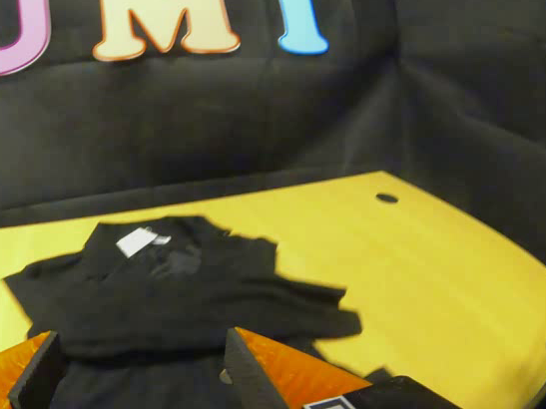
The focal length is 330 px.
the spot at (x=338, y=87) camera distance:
82.8 cm
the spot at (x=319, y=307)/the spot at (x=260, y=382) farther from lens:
the spot at (x=319, y=307)
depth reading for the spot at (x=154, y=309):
27.5 cm
